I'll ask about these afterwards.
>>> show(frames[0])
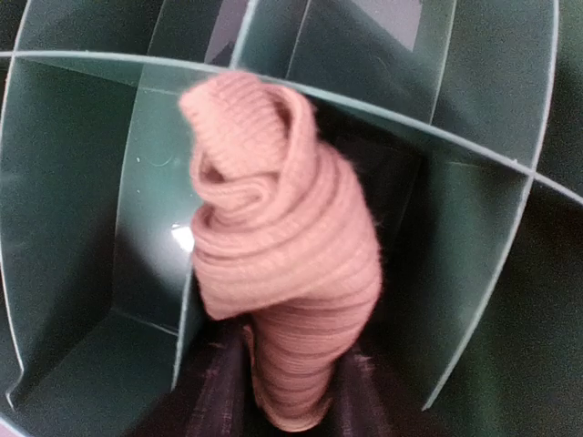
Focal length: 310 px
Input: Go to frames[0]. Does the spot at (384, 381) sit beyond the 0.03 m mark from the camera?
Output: Yes.
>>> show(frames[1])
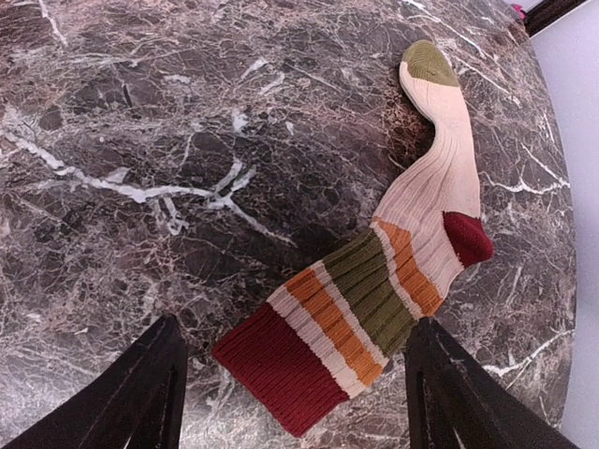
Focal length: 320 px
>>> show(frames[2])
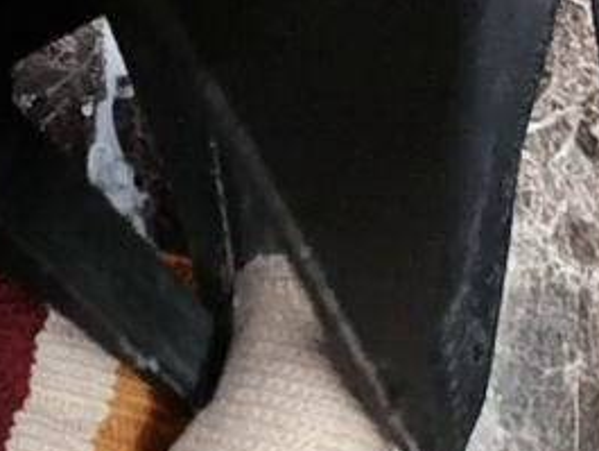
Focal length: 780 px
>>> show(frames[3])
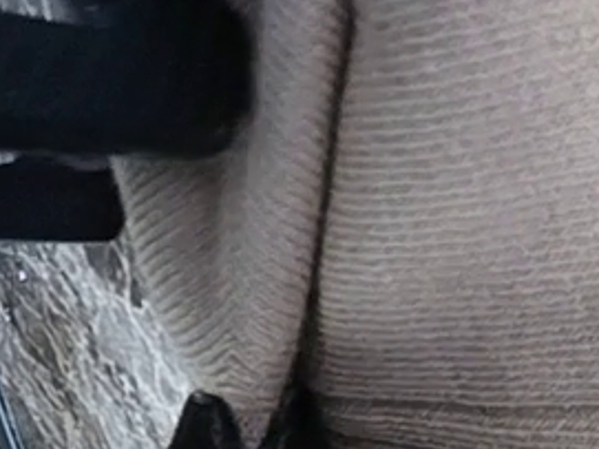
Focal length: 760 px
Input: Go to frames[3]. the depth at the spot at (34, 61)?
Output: I'd estimate 0.059 m.
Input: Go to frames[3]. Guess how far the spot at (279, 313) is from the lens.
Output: Around 0.077 m.
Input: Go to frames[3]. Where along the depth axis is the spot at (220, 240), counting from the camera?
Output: 0.081 m.
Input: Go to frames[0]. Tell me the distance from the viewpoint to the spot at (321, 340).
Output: Its depth is about 0.062 m.
